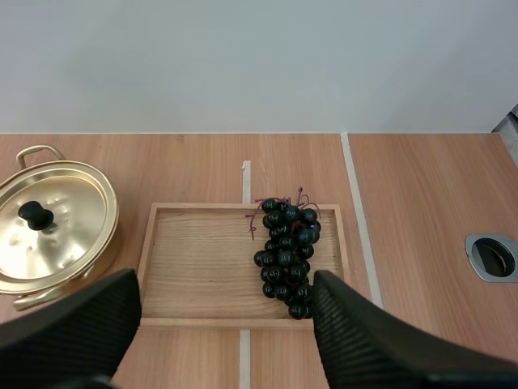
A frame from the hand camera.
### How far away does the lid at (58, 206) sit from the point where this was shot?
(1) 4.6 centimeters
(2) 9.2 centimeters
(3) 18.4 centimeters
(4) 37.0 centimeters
(4)

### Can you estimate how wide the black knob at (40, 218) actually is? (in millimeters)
23 millimeters

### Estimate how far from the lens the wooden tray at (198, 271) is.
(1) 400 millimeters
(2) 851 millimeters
(1)

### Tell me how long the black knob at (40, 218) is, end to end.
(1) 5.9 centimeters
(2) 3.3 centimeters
(2)

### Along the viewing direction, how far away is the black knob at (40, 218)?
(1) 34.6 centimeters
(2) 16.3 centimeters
(1)

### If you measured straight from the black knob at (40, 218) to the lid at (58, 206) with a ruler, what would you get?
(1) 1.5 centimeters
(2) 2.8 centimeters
(2)

